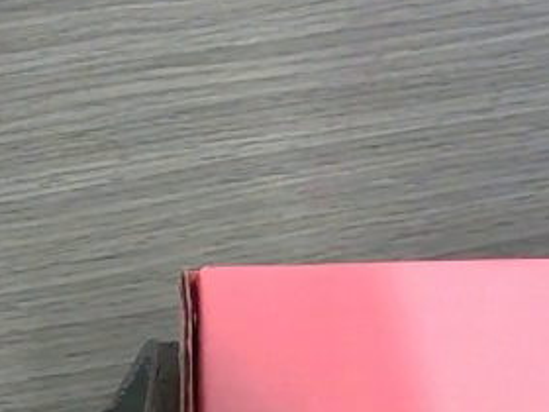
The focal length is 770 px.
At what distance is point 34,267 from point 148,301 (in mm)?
28

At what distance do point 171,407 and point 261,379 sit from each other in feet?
0.06

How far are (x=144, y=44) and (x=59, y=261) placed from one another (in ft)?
0.20

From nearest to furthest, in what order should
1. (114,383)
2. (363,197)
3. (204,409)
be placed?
(204,409), (114,383), (363,197)

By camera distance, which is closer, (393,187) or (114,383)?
(114,383)

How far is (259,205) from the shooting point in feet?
0.62

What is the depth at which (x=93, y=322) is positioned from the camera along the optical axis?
0.18m

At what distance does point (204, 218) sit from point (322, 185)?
0.099 feet

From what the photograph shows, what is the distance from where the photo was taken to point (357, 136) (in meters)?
0.20

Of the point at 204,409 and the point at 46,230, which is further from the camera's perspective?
the point at 46,230

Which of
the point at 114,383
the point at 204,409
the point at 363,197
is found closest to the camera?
the point at 204,409

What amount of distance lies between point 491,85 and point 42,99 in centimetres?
11.5

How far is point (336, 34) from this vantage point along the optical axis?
0.683 ft

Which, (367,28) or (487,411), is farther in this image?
(367,28)

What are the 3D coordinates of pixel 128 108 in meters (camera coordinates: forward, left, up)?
(0.196, 0.037, 0.024)

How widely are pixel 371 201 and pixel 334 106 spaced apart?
0.03 meters

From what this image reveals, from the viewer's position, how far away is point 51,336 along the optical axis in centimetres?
17.4

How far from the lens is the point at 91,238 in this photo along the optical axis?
18.3 centimetres

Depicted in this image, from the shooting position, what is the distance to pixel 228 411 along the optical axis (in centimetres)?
9.3

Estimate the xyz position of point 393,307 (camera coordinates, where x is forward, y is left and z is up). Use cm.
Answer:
(10.1, -1.5, -1.3)

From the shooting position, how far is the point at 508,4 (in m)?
0.22

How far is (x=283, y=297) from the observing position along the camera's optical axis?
10.0 centimetres

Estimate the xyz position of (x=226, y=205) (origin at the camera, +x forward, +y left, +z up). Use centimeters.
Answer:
(18.9, 1.2, 0.0)
